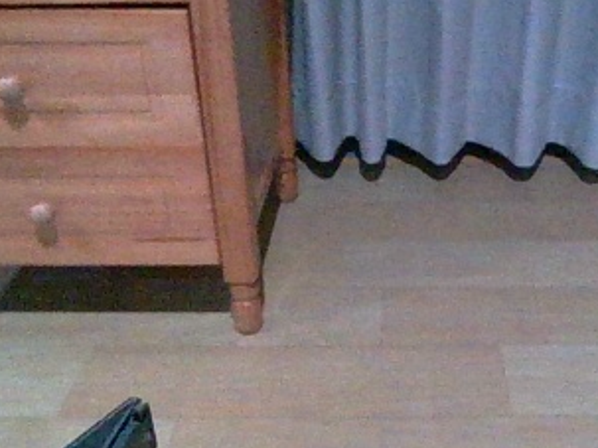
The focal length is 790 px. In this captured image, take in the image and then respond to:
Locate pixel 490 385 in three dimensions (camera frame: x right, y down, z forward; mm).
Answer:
(224, 190, 897)

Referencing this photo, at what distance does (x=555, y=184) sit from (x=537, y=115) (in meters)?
0.13

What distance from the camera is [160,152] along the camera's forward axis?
2.865 feet

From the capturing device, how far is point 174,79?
83.5cm

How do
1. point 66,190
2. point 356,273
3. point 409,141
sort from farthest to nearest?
point 409,141 > point 356,273 > point 66,190

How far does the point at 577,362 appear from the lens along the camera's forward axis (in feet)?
3.02

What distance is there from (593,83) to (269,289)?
617 millimetres

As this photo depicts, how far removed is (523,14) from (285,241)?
503 mm

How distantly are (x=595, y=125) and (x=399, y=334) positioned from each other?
537 mm

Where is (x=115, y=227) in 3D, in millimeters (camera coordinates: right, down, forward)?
(-204, 5, 920)

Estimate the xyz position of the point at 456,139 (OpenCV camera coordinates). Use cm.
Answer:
(26.4, -14.2, 129.8)

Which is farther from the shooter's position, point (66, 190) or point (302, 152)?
point (302, 152)

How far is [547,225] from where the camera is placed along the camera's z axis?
1.20m

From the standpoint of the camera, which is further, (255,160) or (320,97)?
(320,97)

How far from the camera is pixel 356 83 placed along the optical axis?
1.28m

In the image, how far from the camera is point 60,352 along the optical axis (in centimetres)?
100.4

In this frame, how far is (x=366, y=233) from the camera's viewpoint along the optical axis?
1209mm

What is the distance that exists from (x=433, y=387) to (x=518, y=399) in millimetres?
99

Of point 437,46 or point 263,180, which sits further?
point 437,46

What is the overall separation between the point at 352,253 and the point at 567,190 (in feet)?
1.32

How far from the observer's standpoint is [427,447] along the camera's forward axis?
821 millimetres

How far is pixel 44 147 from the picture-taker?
2.897 feet

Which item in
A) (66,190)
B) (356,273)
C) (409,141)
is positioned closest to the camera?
(66,190)
